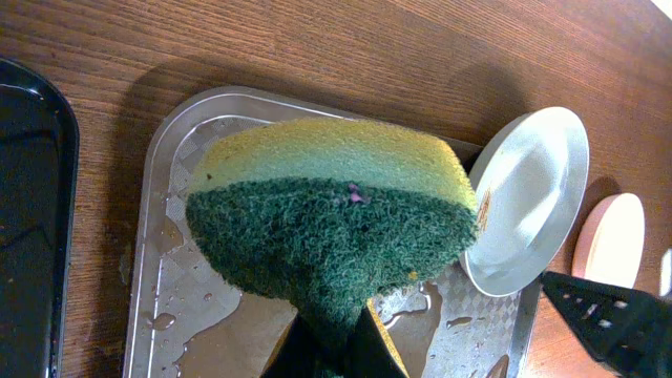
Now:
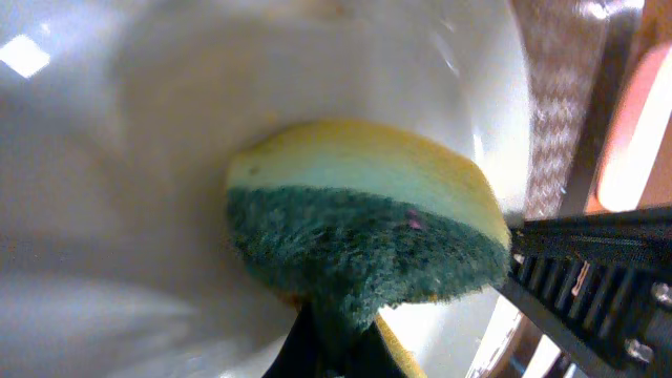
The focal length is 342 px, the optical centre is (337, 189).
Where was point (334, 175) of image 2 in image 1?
moved
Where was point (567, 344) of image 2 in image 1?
moved
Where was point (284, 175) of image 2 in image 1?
moved
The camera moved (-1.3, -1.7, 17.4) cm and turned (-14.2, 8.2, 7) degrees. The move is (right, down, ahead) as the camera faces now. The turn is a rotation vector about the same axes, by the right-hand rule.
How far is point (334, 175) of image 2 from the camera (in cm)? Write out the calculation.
Same point in image 1: it moved, so can't triangulate
Estimated depth ≈ 6.6 cm
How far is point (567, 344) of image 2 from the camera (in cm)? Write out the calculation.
Same point in image 1: it moved, so can't triangulate
Estimated depth ≈ 12.7 cm
